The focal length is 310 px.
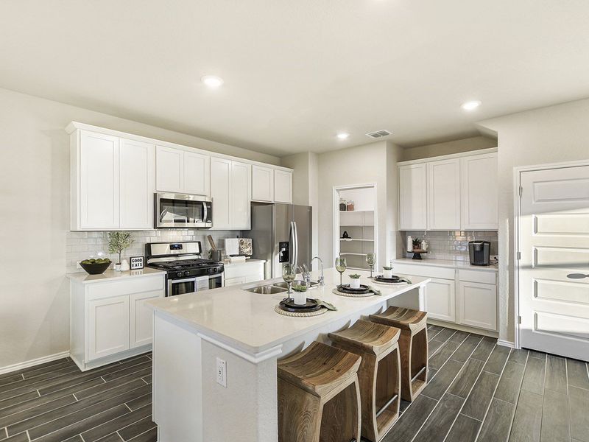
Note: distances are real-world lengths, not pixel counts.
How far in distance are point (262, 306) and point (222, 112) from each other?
2.58 meters

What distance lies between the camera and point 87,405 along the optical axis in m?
2.46

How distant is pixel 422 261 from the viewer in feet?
15.1

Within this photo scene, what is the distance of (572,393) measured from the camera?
2.59 m

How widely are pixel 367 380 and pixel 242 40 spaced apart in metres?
2.52

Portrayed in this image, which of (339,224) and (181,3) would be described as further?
(339,224)

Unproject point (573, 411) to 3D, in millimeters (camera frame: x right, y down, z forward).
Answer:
(2104, 1437, 2348)

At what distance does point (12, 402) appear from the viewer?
2.50 m

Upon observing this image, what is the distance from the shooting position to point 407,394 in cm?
250

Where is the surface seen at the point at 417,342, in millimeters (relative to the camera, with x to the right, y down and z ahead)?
(1111, 1098, 2818)

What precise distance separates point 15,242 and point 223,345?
295cm

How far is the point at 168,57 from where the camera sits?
2.48 m

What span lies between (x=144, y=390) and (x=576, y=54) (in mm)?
4475

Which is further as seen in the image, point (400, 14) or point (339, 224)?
point (339, 224)

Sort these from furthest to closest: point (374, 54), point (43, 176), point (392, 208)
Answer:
point (392, 208), point (43, 176), point (374, 54)

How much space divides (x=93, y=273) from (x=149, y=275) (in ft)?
1.83

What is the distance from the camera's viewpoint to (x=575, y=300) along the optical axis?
10.6 ft

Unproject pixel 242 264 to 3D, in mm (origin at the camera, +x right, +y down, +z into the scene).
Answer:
(-746, 619, 4469)

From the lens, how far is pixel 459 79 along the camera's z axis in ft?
9.43

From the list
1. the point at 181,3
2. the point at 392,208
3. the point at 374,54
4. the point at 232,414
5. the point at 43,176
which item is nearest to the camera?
the point at 232,414

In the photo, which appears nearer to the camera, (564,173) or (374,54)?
(374,54)

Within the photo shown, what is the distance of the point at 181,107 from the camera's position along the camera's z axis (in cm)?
354

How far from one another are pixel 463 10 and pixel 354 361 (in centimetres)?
227
